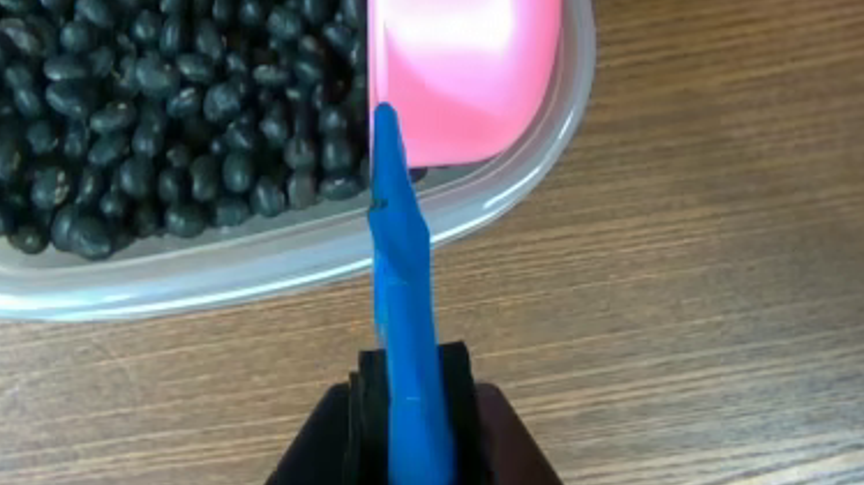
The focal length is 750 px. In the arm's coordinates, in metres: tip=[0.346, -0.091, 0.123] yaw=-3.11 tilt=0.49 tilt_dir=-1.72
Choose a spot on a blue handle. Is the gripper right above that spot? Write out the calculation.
Blue handle: at (421, 446)
Spot straight below the gripper: (415, 421)
Error right in the image ≈ -0.001 m
Error up in the image ≈ 0.004 m
Image right, in the arm's axes = (cos(yaw), sin(yaw)) = (cos(-3.11), sin(-3.11)) = (-1.000, -0.032)
Image up, in the arm's axes = (-sin(yaw), cos(yaw)) = (0.032, -1.000)
Move = error right · image right + error up · image up = -0.001 · (-1.000, -0.032) + 0.004 · (0.032, -1.000) = (0.001, -0.004) m
New position = tip + move = (0.346, -0.091) + (0.001, -0.004) = (0.347, -0.095) m
Length of the move = √(0.001² + (-0.004)²) = 0.004 m
Lined up (within 0.02 m)? 0.004 < 0.02, so yes
